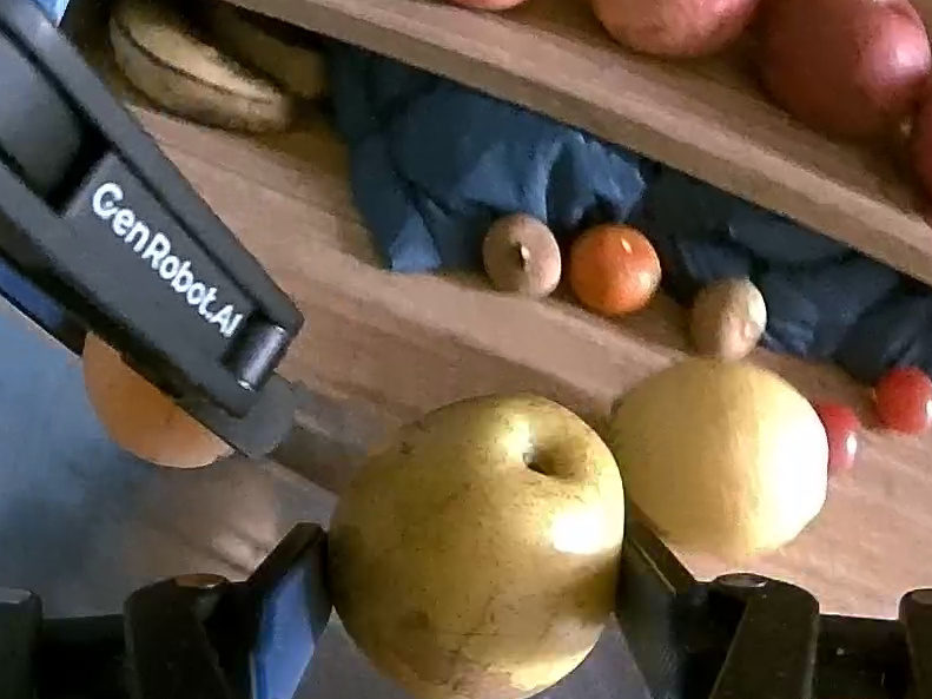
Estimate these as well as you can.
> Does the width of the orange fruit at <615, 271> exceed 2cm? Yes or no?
yes
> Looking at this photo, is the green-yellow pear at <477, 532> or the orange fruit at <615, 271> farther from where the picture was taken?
the orange fruit
